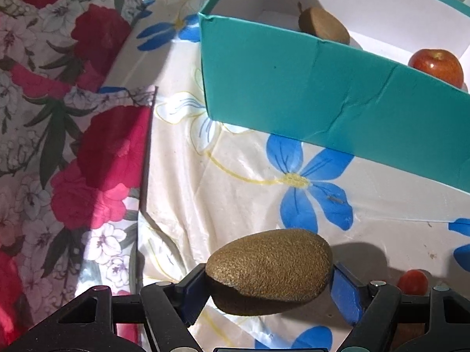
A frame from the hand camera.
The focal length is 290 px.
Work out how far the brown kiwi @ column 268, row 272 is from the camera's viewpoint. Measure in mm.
126 mm.
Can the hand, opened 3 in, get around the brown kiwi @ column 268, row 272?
yes
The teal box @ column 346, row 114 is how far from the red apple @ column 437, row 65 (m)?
My estimate is 0.161 m.
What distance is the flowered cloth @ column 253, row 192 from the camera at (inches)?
About 9.0 in from the camera.
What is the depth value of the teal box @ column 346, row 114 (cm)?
Looks like 20.6 cm.
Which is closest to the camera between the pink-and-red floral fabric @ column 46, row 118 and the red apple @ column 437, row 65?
The nearer one is the pink-and-red floral fabric.
